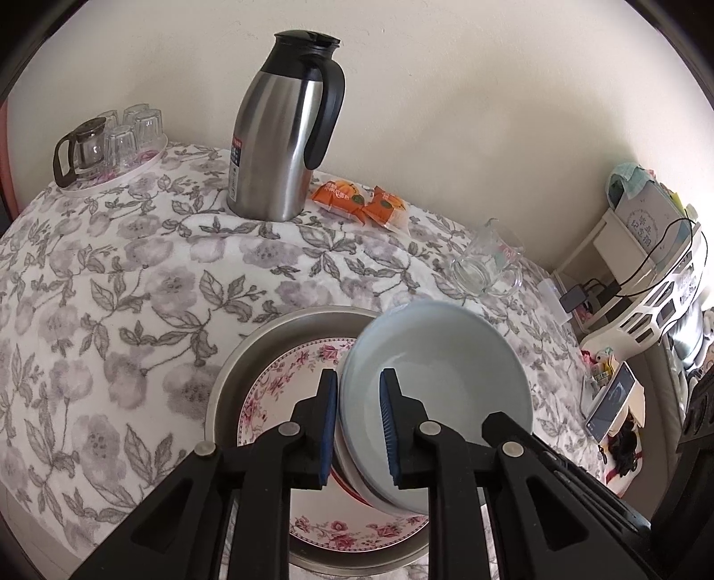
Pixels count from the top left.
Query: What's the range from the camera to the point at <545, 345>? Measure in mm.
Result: 438
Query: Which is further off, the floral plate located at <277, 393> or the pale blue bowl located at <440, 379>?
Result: floral plate
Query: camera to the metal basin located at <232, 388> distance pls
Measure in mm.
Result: 183
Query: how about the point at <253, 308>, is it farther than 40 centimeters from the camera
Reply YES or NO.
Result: NO.
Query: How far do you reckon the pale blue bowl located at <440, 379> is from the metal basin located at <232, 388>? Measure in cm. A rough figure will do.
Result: 15
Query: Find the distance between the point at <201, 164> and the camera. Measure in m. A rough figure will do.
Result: 0.41
